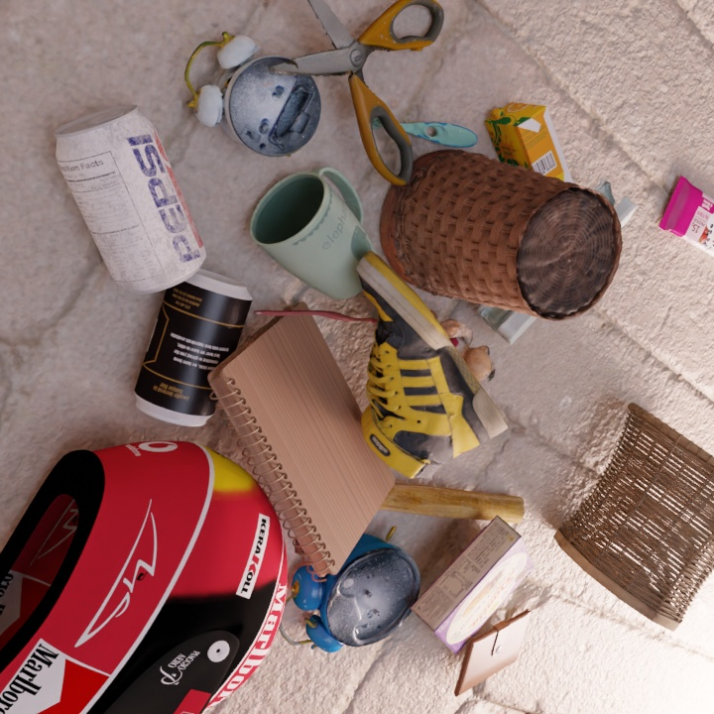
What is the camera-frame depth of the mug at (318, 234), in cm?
83.8
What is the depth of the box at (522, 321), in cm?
98.2
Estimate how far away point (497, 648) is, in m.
1.143
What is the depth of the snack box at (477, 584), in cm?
106.2
